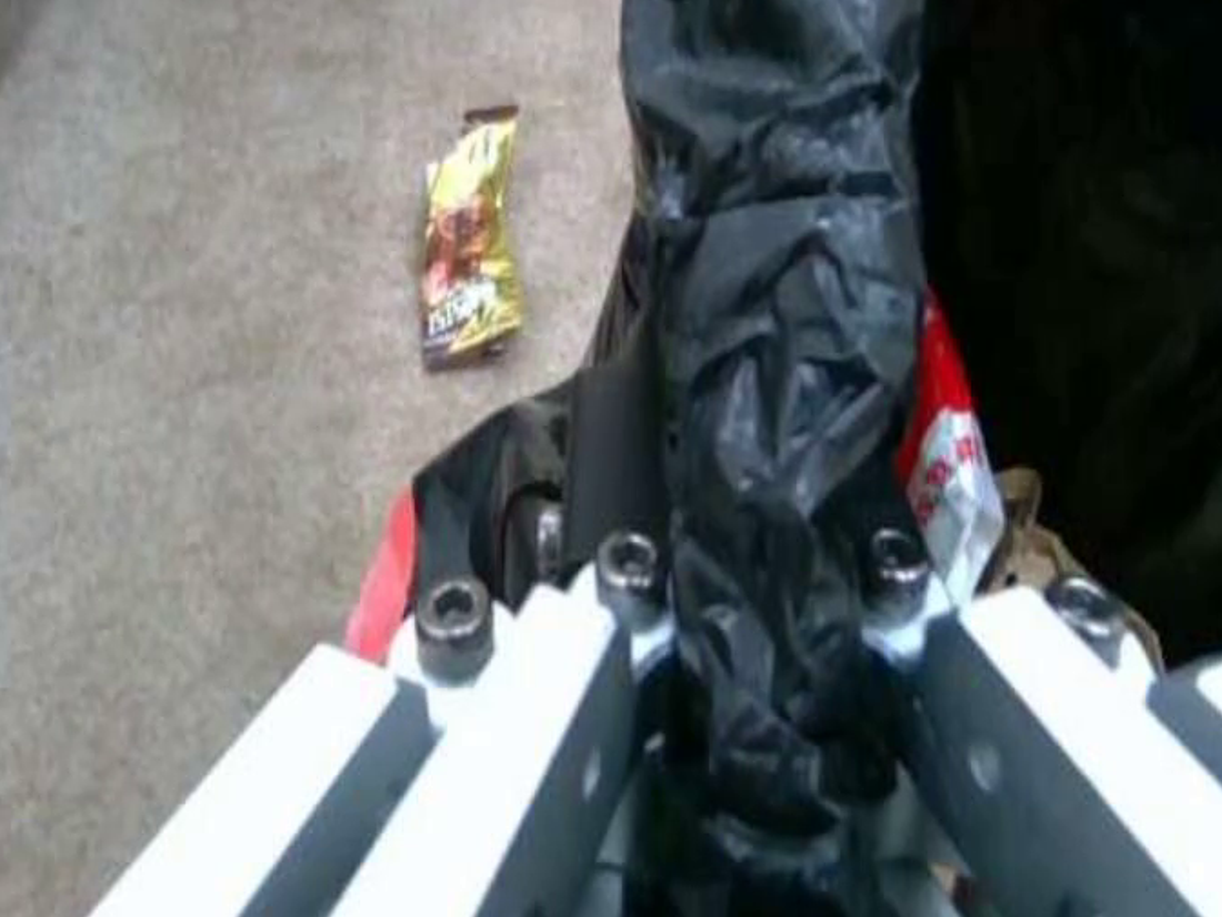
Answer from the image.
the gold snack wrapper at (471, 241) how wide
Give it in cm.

Around 7.0 cm across.

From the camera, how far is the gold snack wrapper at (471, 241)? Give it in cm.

Maybe 68.2 cm.

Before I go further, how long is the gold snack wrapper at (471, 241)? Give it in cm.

Maybe 17.8 cm.

